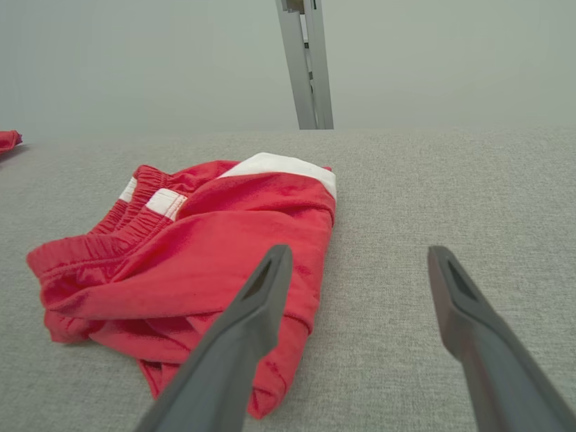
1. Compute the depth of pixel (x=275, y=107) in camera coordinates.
From the lens, pixel (x=275, y=107) is about 73.6 cm away.
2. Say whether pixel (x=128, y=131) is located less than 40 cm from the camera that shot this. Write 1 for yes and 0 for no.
0
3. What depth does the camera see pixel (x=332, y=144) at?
Pixel (x=332, y=144) is at a depth of 37.4 cm.
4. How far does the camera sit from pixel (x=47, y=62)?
Pixel (x=47, y=62) lies at roughly 81.2 cm from the camera.
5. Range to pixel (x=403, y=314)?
The depth of pixel (x=403, y=314) is 18.2 cm.
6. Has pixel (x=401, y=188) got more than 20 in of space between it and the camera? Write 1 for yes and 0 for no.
0
